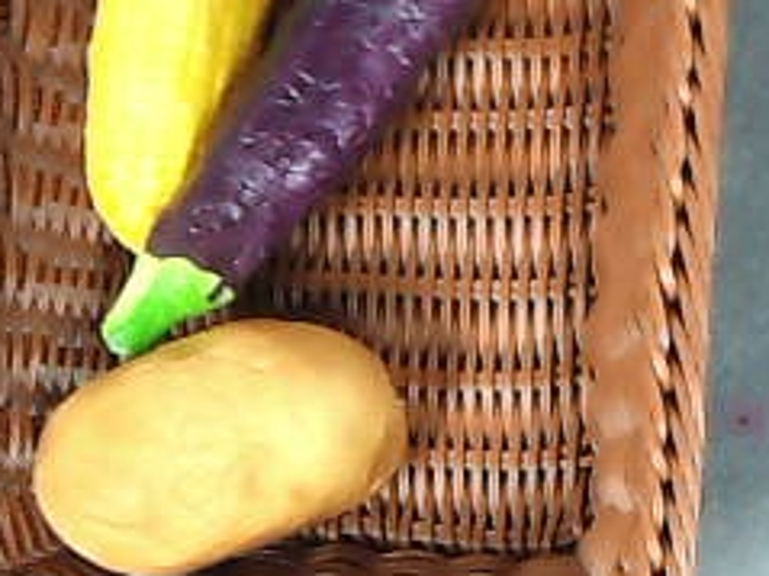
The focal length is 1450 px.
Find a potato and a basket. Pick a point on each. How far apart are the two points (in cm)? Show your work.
Potato: pixel (255, 429), depth: about 33.5 cm
Basket: pixel (513, 252), depth: about 38.5 cm
Difference in the image plane: about 7.6 cm
Depth difference = 38.5 - 33.5 = 5.0 cm
Total distance = sqrt(difference in the image plane^2 + depth difference^2) = sqrt(7.6^2 + 5.0^2) = 9.1 cm
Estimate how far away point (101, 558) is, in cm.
34.8
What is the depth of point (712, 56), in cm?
32.7
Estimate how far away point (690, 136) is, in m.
0.324
